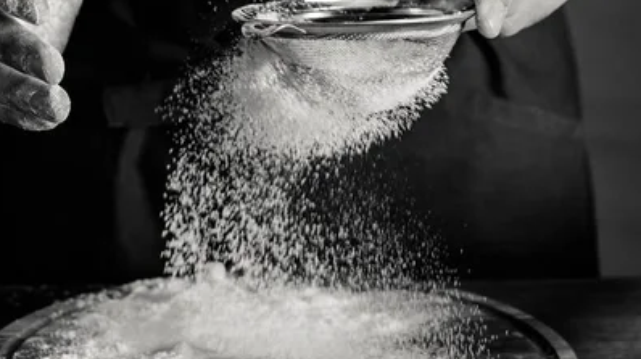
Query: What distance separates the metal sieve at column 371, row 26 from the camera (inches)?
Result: 36.4
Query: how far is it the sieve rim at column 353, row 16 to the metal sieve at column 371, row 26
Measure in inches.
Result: 2.1
